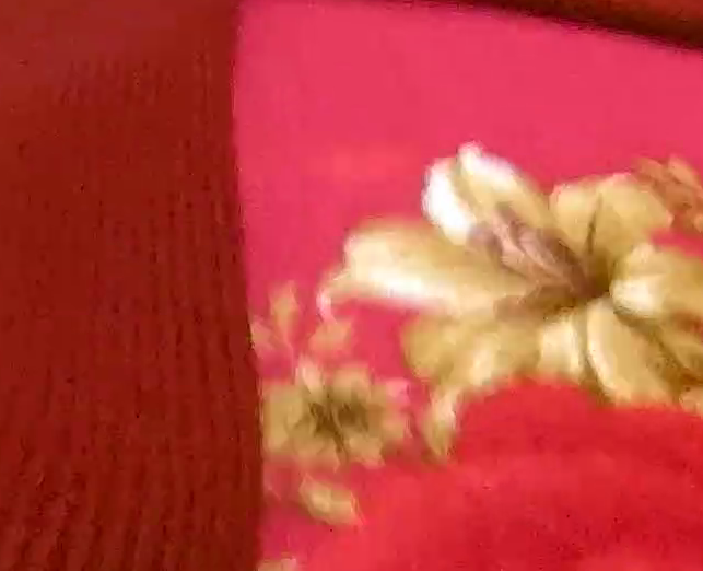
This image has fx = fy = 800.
How much extra distance from the camera does the spot at pixel (x=629, y=300) have compared with the spot at pixel (x=231, y=409)?
A) 0.3 in B) 2.3 in C) 1.1 in D) 0.6 in
B
How much extra distance from the camera does the spot at pixel (x=299, y=265) have compared with the spot at pixel (x=237, y=451)?
A) 2.4 in B) 0.8 in C) 0.4 in D) 1.3 in
A
The spot at pixel (x=166, y=80) is how far from the camera?
A) 16.7 in B) 8.4 in C) 11.9 in
C
From the spot at pixel (x=143, y=348), how far is the spot at pixel (x=629, y=300)?
A) 10.2 in B) 5.9 in
B
Camera distance of the spot at pixel (x=180, y=156)?
A) 15.4 in B) 10.5 in
B
